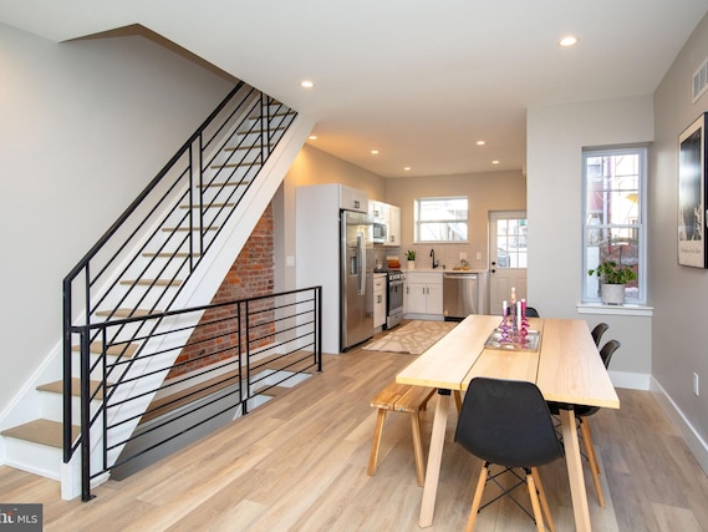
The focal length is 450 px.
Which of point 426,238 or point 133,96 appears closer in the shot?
point 133,96

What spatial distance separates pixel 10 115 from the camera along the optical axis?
2884mm

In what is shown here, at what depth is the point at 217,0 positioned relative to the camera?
2552mm

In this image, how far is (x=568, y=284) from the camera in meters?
4.31

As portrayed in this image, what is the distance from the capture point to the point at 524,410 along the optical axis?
5.87ft

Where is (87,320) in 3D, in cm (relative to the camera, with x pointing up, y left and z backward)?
(-34, 164, -276)

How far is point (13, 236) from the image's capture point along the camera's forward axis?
2896 millimetres

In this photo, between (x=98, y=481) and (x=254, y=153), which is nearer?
(x=98, y=481)

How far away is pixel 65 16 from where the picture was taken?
8.99 feet

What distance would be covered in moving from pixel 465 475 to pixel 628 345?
2.50m

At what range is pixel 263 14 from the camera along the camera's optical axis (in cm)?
270

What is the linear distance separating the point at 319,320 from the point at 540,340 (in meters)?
2.58

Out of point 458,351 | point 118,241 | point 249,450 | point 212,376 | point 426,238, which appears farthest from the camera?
point 426,238

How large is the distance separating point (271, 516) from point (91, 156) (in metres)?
2.86

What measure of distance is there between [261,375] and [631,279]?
3771 mm

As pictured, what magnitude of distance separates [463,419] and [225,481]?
1476 millimetres

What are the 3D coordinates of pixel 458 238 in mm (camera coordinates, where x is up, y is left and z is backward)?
(524, -2003, -8552)

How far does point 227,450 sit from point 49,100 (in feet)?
8.84

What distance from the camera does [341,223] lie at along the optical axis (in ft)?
18.4

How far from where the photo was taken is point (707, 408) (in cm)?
266

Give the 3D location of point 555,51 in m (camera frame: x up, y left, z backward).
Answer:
(1.53, -1.44, -3.18)

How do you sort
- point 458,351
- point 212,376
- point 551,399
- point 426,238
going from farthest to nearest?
point 426,238 > point 212,376 > point 458,351 > point 551,399

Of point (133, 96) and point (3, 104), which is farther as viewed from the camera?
point (133, 96)
